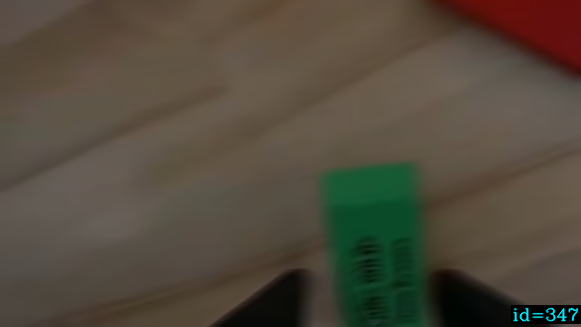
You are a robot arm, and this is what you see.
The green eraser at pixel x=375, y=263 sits 10.1 cm from the camera.
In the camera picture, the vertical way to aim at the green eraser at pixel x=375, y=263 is up.
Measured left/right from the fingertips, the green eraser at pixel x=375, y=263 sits 0.1 cm to the left.
